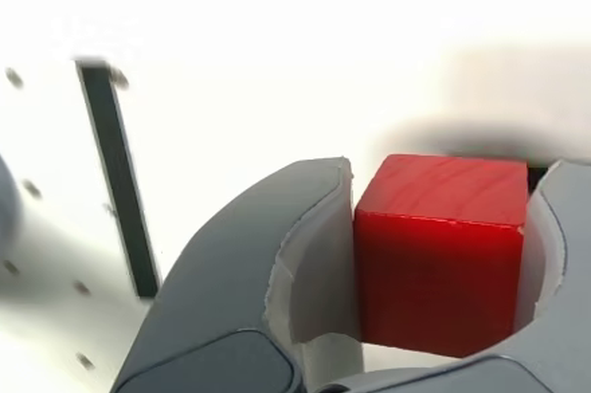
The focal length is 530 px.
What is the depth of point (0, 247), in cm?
33.2
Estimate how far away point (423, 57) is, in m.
0.23
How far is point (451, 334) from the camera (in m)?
0.13
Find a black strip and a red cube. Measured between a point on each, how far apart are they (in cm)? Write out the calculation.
Black strip: pixel (102, 103), depth: about 27.4 cm
Red cube: pixel (413, 290), depth: about 12.4 cm
Gap in the image plane: about 16.3 cm
Depth gap = 27.4 - 12.4 = 15.0 cm
Total distance = sqrt(gap in the image plane^2 + depth gap^2) = sqrt(16.3^2 + 15.0^2) = 22.2 cm
